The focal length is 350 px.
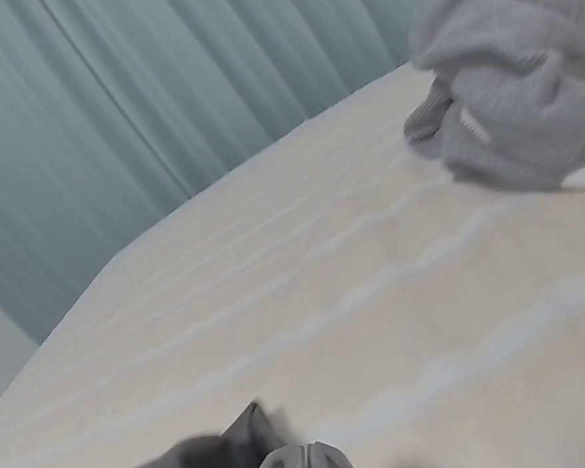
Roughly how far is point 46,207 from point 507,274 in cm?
193.0

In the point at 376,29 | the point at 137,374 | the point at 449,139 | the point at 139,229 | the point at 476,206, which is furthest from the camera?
the point at 139,229

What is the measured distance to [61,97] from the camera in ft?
4.262

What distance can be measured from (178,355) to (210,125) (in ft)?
4.078

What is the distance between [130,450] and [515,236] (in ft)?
0.875

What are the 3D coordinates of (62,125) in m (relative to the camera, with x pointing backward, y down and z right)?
(-1.354, -0.501, -1.019)

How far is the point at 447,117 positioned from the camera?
252 millimetres

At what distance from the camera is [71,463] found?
0.713ft

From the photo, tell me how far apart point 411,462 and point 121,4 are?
1.600 m

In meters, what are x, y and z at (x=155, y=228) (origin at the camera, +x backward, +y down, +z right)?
(-1.080, -0.022, -0.441)

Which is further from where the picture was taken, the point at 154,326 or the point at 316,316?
the point at 154,326

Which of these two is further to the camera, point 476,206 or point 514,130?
point 476,206

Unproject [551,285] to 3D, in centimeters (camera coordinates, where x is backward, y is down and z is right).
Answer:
(-12.1, 1.9, 10.8)

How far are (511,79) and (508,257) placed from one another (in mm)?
100

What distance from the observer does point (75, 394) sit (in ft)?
1.092

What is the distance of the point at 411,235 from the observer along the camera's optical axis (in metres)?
0.211

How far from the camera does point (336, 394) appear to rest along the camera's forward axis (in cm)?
14.4

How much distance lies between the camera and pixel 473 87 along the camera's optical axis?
19.1cm

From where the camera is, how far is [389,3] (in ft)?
3.738

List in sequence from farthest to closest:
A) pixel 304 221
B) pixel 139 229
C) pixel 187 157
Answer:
pixel 139 229 → pixel 187 157 → pixel 304 221

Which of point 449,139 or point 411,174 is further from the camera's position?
point 411,174

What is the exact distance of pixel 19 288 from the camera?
5.802 ft

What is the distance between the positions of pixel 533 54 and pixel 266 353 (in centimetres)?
23.1
